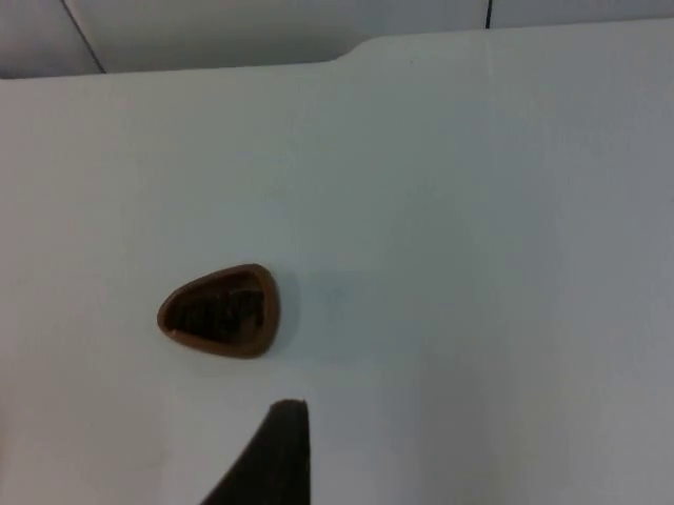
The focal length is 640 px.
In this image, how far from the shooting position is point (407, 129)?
1.914 ft

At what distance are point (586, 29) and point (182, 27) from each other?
38.7cm

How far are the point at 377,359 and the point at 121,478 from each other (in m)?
0.206

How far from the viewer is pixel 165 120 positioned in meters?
0.615

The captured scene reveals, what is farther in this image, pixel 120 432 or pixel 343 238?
pixel 343 238

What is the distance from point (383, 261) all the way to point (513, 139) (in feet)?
0.538

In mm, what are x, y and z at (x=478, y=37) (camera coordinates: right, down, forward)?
(138, -226, 624)

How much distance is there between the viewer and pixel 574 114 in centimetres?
57.2

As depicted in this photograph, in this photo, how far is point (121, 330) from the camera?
521 millimetres

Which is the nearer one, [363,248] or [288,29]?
[363,248]

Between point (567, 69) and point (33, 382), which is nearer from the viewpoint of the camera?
point (33, 382)

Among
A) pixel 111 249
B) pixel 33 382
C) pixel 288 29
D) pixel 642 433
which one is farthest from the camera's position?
pixel 288 29

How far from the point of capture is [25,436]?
0.491 m

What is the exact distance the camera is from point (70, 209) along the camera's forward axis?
1.900 ft

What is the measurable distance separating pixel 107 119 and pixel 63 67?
0.108 metres

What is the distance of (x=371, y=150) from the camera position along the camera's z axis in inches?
22.70

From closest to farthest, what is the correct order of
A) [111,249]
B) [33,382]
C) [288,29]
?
[33,382] → [111,249] → [288,29]

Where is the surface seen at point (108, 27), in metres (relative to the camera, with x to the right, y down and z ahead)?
(-0.219, -0.236, 0.627)

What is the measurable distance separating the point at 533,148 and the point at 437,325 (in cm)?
18.6

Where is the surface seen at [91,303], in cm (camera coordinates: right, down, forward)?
(-20.3, 2.7, 53.5)

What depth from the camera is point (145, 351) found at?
511mm

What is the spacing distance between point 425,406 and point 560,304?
0.132m

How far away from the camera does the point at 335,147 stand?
0.582 meters
